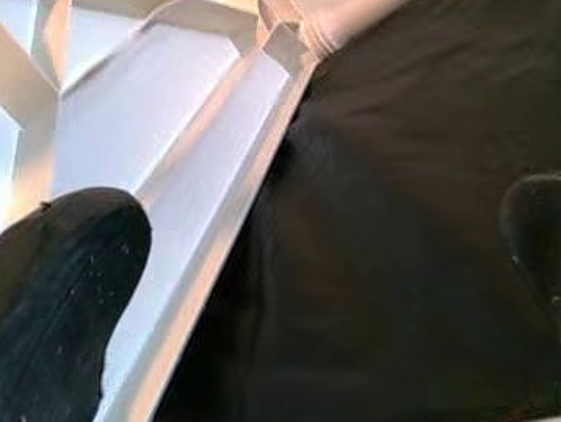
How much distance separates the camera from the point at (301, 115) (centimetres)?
48.8 cm
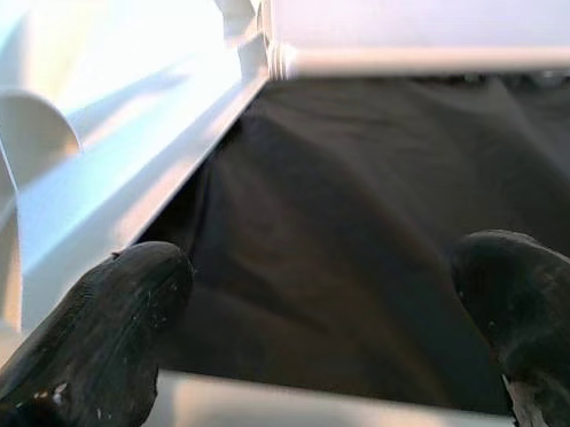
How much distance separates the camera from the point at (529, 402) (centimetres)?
7.4 cm
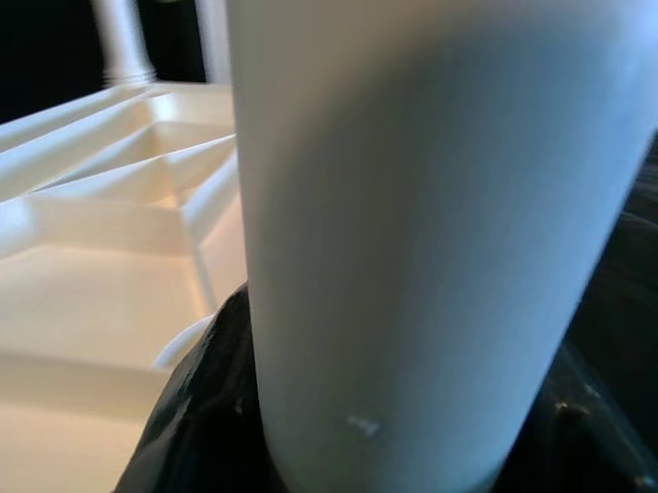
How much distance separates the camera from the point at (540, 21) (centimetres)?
4.1 cm
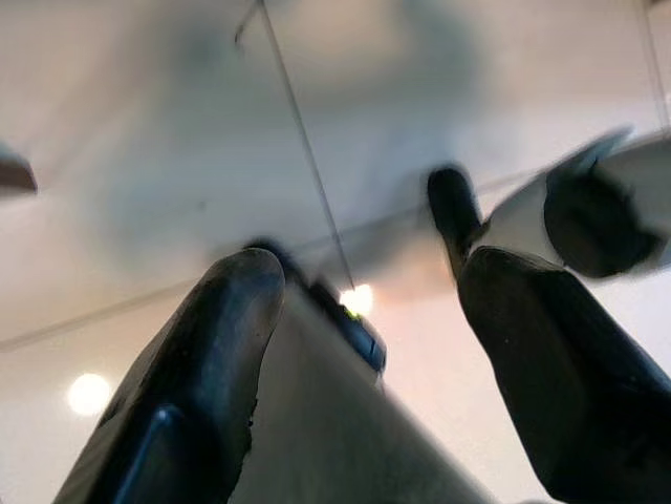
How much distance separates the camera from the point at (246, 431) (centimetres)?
7.4 cm
